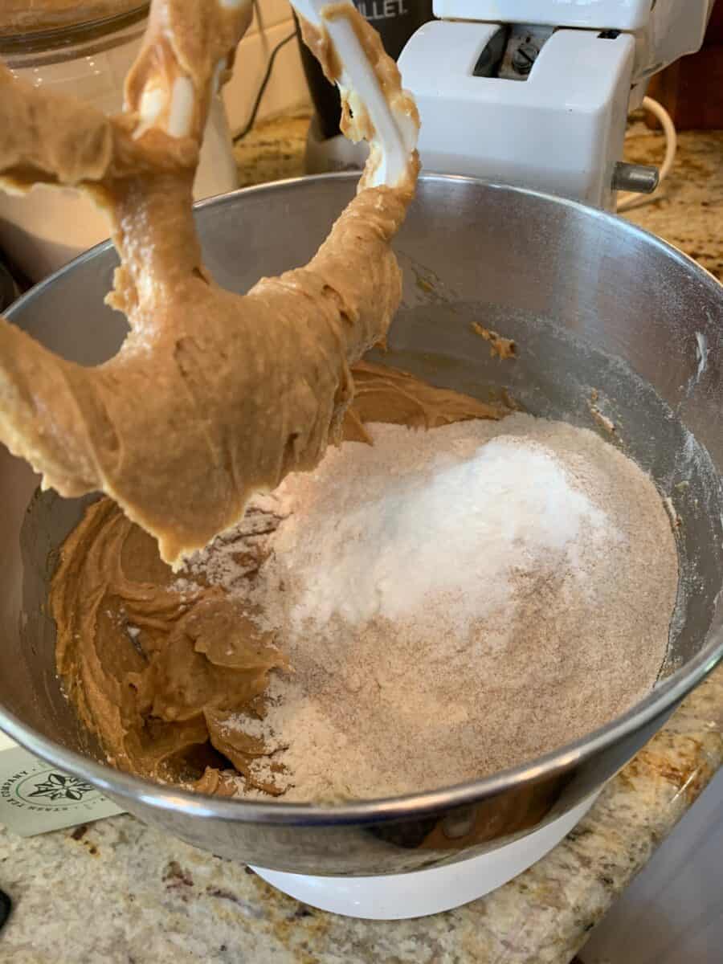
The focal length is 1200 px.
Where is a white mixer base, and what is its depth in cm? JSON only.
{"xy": [426, 882], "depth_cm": 39.1}
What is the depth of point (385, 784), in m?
0.412
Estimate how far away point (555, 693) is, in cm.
42.7
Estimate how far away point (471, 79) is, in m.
0.465
